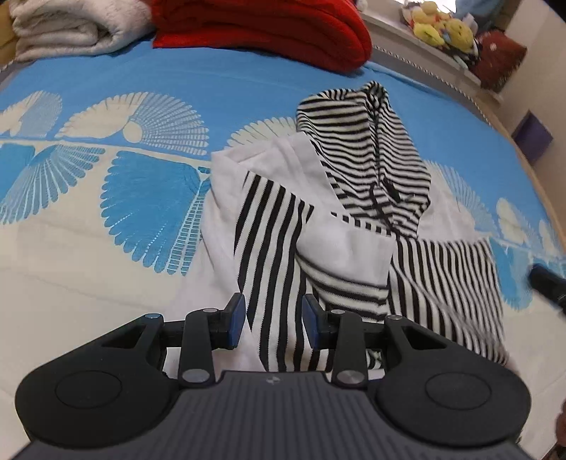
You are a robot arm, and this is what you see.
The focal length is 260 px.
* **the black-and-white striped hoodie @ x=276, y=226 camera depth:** 29.1 cm
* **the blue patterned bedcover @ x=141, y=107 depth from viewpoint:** 36.9 cm
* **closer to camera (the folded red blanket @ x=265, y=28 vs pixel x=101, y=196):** pixel x=101, y=196
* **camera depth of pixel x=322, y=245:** 27.0 cm
